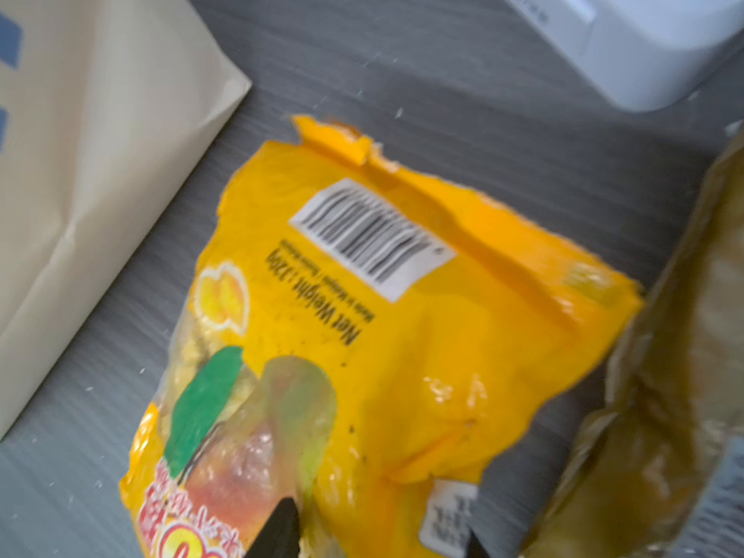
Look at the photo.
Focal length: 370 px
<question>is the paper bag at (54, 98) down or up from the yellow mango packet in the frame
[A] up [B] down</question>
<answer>[A] up</answer>
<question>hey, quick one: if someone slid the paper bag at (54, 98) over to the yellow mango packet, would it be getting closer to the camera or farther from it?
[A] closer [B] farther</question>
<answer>[A] closer</answer>
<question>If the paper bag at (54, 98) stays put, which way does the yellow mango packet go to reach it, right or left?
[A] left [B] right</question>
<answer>[A] left</answer>
